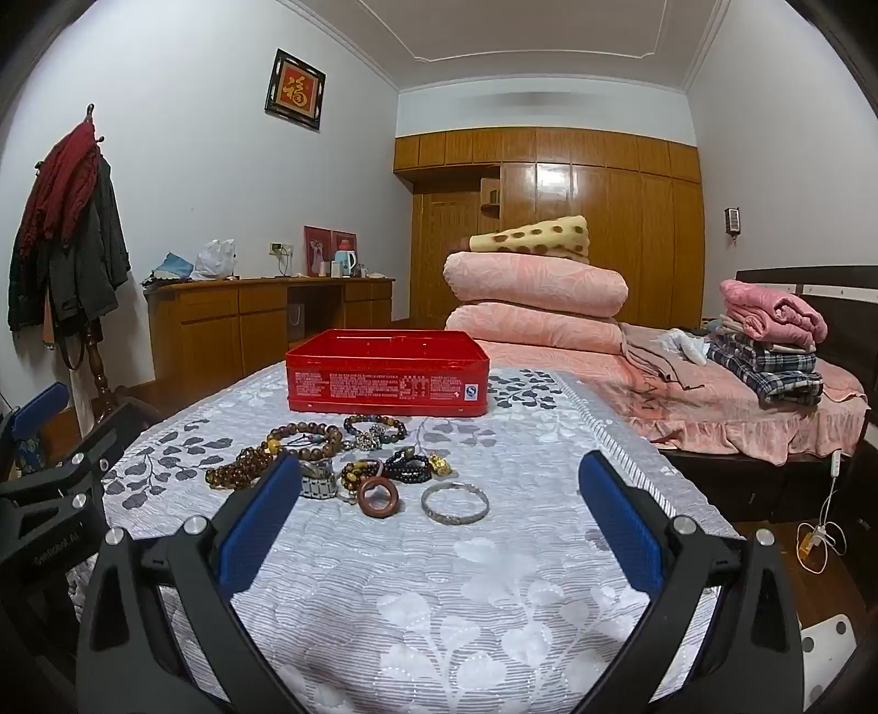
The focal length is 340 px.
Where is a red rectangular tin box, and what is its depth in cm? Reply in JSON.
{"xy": [387, 379], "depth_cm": 37.9}
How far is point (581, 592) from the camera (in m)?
0.138
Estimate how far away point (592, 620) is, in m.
0.117
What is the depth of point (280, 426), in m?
0.336
